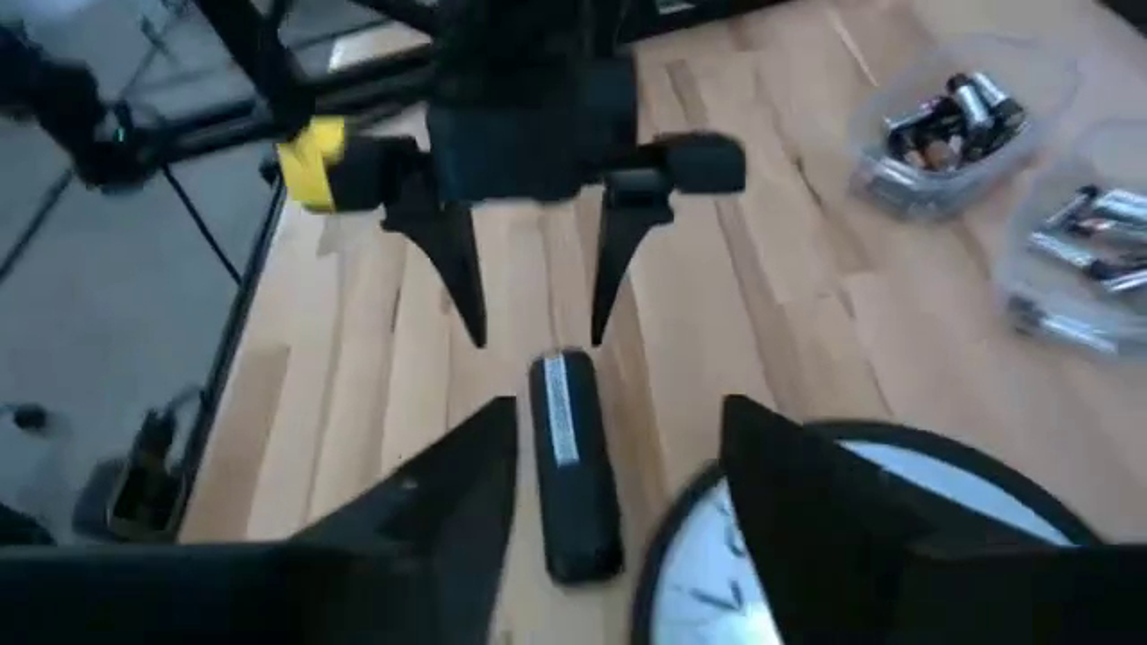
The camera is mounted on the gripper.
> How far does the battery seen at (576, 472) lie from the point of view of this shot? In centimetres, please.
31.4
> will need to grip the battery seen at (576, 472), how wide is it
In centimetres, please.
4.0
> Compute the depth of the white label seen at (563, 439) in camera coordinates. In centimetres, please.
32.6
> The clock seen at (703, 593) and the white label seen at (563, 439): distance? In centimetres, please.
10.8
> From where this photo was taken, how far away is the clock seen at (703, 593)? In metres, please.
0.258
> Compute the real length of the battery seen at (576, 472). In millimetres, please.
134
